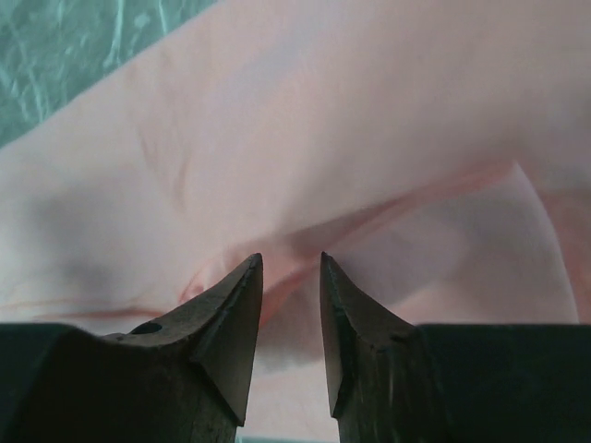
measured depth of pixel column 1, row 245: 276 millimetres
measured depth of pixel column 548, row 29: 108 millimetres
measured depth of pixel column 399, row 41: 126 millimetres
